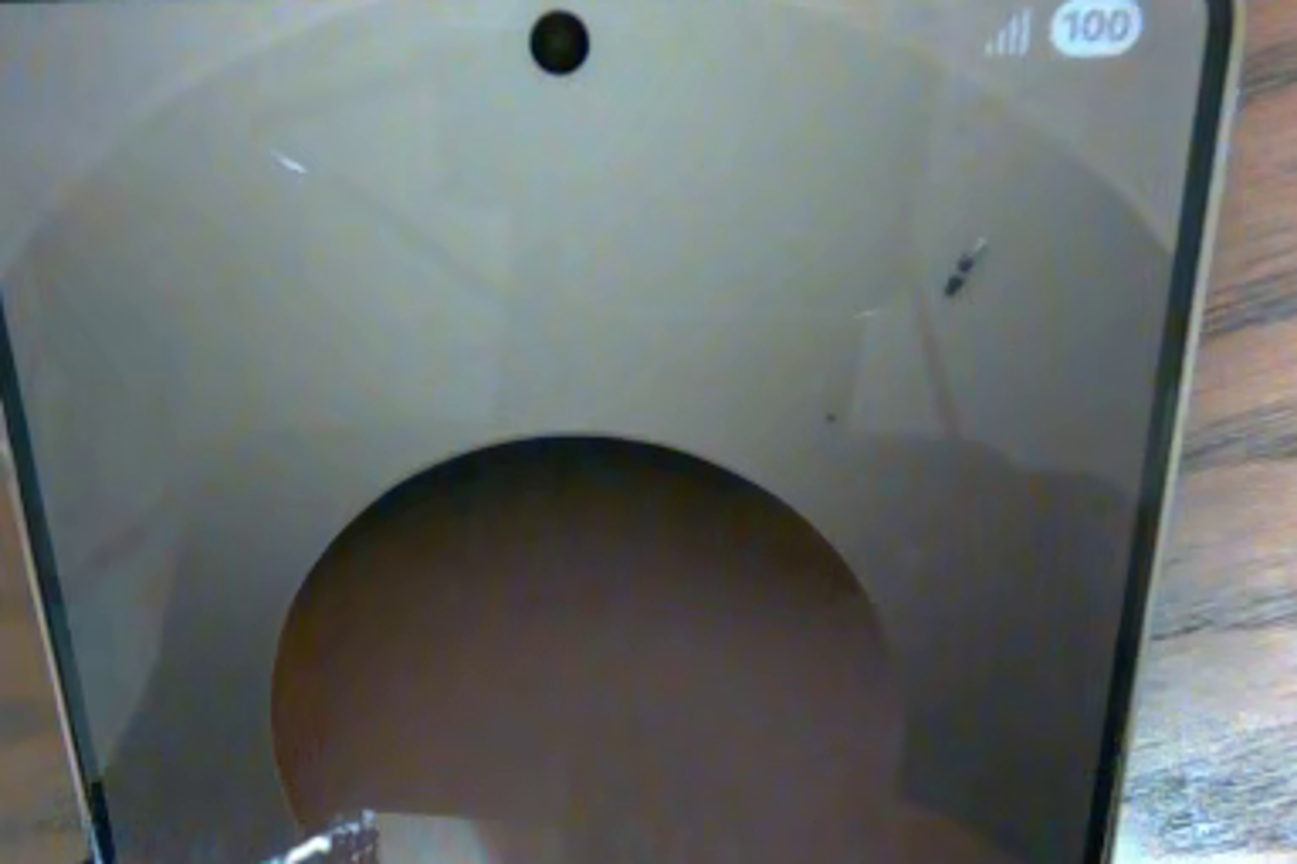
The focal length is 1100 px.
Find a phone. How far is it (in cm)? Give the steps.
Pixel: (584, 306)
Edge pixels: (28, 560), (1153, 560)
Span in pixels = 1153 - 28 = 1125 px
Physical span ≈ 7.4 cm
Distance = focal length · physical span / span in pixels = 1100 · 7.4 / 1125 = 7.2 cm
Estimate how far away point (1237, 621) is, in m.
0.084
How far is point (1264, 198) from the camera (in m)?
0.073
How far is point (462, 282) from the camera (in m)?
0.066
